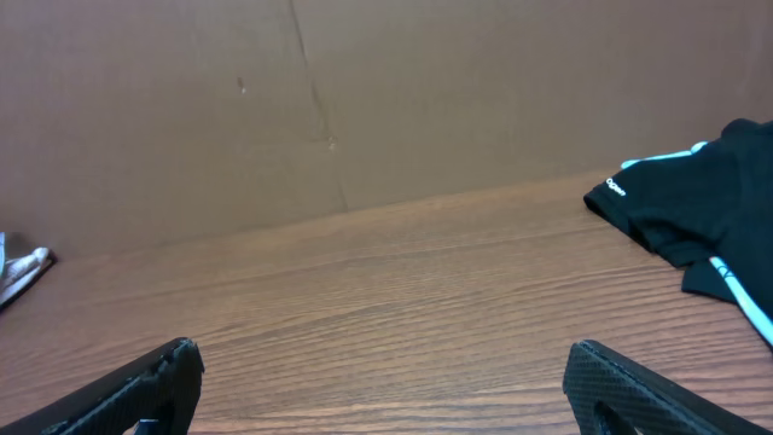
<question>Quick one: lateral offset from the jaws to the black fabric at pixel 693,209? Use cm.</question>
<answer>30.6 cm right</answer>
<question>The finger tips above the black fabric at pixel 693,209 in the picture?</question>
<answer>no</answer>
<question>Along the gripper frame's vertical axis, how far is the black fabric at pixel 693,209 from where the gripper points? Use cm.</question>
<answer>8.2 cm down</answer>
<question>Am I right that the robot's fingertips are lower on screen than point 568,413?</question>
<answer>no</answer>
